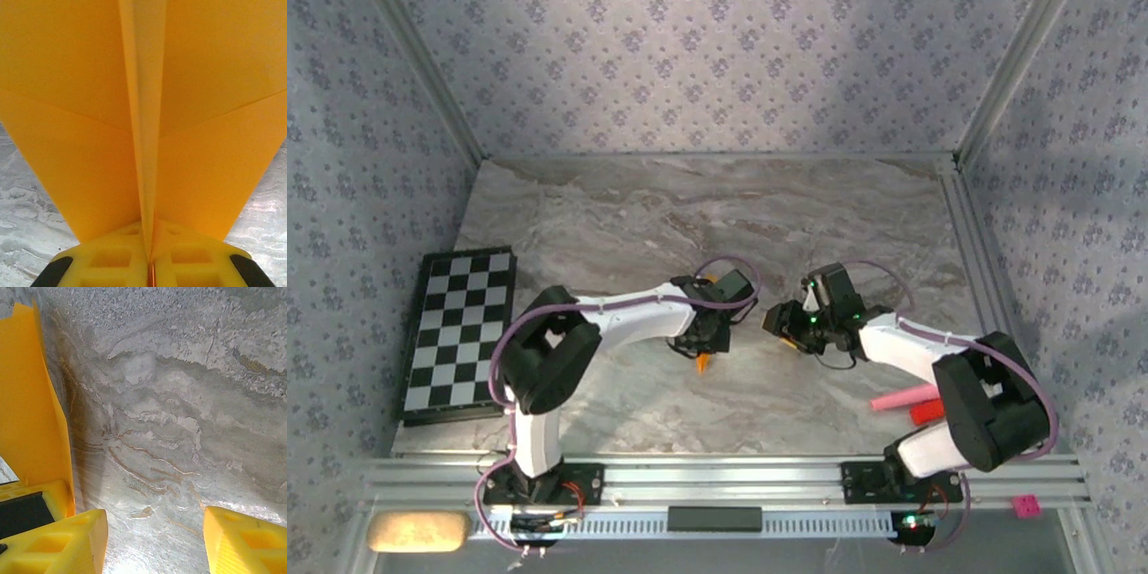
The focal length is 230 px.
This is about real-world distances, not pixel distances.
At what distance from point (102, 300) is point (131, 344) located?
3.6cm

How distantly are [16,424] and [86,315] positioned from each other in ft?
0.315

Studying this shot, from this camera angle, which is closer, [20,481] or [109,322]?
[109,322]

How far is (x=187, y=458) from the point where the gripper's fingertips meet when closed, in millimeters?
39

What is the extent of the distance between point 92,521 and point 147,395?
7.5 centimetres

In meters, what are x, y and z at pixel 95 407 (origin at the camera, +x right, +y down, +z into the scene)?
(-0.034, -0.016, 0.167)

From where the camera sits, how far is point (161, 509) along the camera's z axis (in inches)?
5.57

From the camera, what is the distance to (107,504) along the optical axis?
0.597ft

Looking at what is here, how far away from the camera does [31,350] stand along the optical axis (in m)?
0.177

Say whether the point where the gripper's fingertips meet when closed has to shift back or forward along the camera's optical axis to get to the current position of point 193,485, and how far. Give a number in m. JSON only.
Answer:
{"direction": "forward", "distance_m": 0.028}

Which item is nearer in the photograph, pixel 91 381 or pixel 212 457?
pixel 212 457

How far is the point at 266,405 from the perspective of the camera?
0.089 meters

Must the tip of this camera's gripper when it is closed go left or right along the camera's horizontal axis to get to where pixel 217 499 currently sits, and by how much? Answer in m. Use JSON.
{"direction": "right", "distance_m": 0.031}

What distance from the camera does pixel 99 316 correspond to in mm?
145

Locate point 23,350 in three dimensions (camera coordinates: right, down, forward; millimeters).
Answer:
(-88, -59, 175)

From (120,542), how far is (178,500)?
0.079m

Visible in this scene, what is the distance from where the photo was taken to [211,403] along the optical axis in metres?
0.105

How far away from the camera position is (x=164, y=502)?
0.455ft

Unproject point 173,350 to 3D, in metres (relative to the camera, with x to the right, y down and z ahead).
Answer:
(0.015, -0.039, 0.113)

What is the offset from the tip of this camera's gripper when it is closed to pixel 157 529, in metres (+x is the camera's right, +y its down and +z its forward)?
(0.004, 0.027, 0.054)

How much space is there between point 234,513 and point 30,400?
162 millimetres

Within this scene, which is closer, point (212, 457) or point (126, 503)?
point (212, 457)

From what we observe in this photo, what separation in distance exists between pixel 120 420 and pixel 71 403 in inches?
2.27

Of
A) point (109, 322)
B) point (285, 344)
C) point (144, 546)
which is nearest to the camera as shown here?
point (285, 344)

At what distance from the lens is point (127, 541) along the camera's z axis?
17.3 cm

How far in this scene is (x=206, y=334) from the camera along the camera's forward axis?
0.329ft

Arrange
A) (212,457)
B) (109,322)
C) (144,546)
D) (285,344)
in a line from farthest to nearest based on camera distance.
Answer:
(144,546) → (109,322) → (212,457) → (285,344)
